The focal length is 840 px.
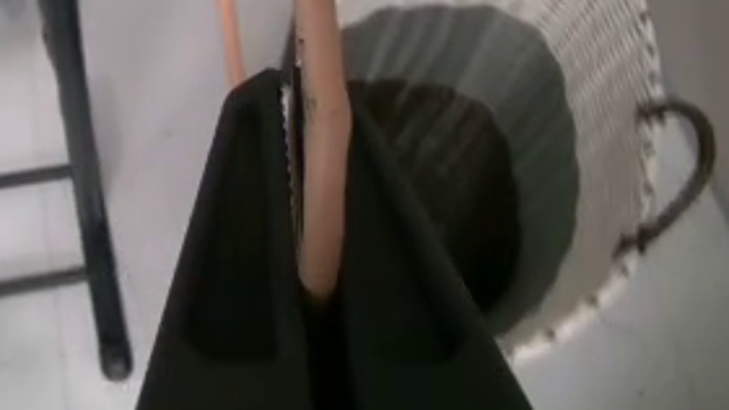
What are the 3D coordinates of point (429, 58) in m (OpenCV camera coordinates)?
(0.074, -0.177, 1.025)

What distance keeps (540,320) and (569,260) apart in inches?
4.35

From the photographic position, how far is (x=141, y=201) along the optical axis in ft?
3.626

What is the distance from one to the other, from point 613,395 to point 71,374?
0.706 meters

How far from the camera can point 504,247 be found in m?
1.067

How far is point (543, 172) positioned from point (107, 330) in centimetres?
55.2

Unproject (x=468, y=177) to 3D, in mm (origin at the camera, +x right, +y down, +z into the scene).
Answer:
(130, -37, 1136)

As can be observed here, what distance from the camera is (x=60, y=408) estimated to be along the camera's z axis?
3.325ft

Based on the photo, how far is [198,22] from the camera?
3.921 feet

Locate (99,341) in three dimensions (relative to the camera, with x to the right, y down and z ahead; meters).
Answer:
(-0.330, 0.171, 1.026)

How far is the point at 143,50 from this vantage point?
116.0 centimetres

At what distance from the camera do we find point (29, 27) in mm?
1128

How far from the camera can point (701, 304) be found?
1.269m

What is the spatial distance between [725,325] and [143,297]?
0.796 metres

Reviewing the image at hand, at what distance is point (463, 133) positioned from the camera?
3.666 ft

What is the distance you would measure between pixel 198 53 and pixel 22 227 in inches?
13.77

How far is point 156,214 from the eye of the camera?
110.7 centimetres

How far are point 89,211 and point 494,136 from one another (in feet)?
1.677
